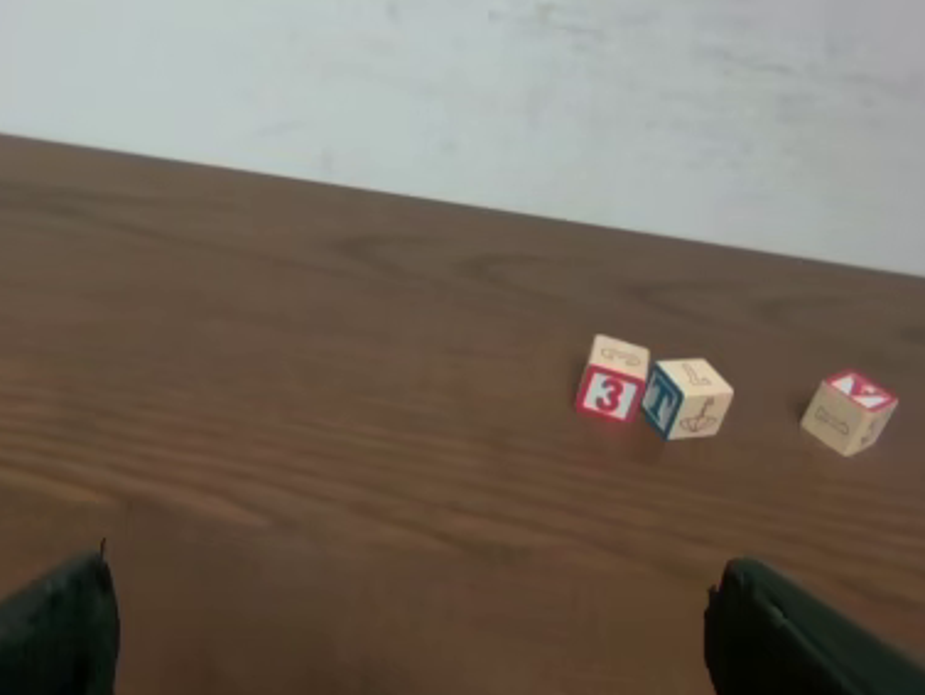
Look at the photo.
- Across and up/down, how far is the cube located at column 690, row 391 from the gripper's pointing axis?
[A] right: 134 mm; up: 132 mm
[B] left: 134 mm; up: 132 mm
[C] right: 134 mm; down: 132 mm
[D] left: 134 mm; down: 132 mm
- C
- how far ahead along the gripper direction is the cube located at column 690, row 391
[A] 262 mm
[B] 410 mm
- A
